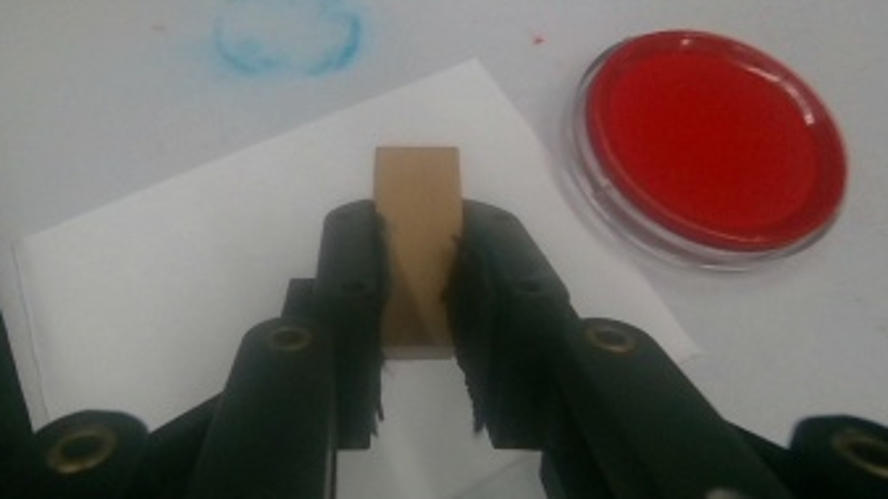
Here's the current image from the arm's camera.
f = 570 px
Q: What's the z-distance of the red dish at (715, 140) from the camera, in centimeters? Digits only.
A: 16.6
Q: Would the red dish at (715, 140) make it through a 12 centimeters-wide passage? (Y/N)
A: Y
